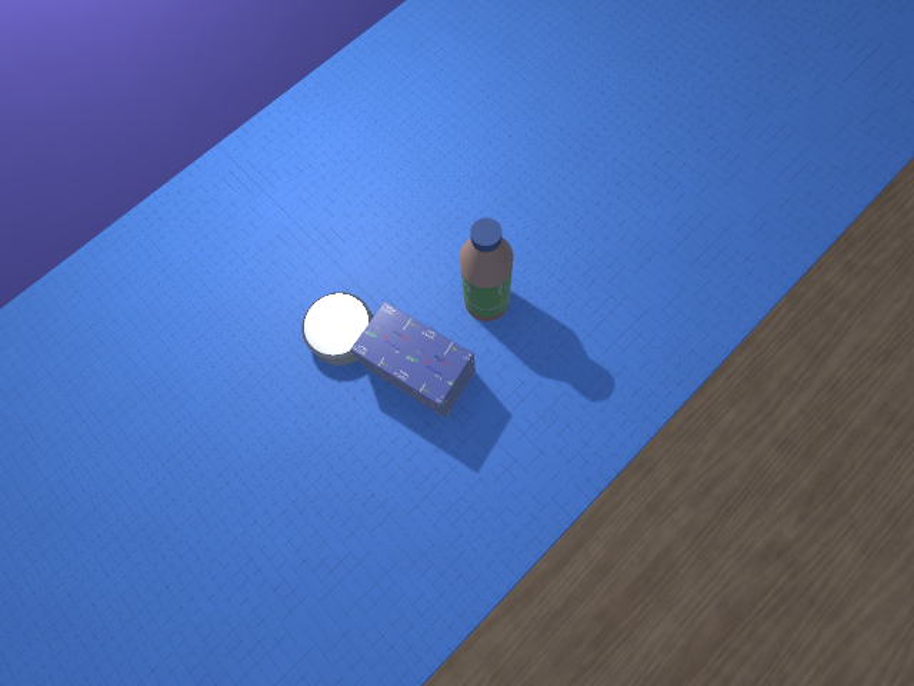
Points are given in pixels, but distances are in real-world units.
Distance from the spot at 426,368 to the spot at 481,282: 107 millimetres
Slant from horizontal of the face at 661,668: 0 degrees
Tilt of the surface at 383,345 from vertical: 90 degrees
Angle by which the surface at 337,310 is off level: 0 degrees
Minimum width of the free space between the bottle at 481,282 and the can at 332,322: 113 millimetres
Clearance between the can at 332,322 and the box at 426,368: 7 millimetres
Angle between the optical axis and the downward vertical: 18 degrees
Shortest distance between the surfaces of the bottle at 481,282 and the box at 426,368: 58 millimetres
